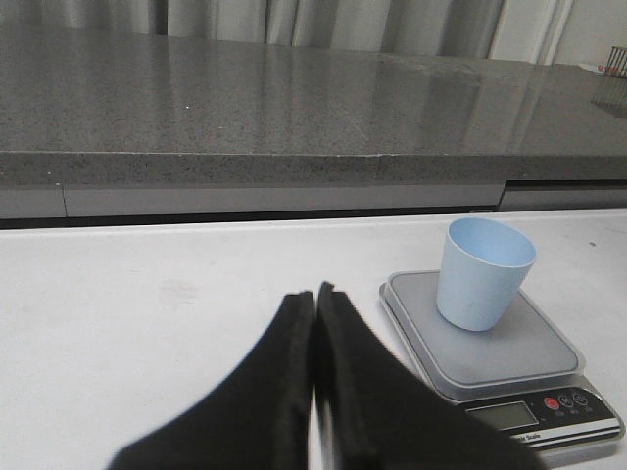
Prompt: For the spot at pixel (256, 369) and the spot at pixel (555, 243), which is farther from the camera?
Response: Depth comparison of the spot at pixel (256, 369) and the spot at pixel (555, 243): the farther is the spot at pixel (555, 243).

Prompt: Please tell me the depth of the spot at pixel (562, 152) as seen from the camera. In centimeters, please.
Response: The distance from the camera to the spot at pixel (562, 152) is 70.5 cm.

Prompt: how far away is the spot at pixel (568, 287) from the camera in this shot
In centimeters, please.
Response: The camera is separated from the spot at pixel (568, 287) by 57.9 cm.

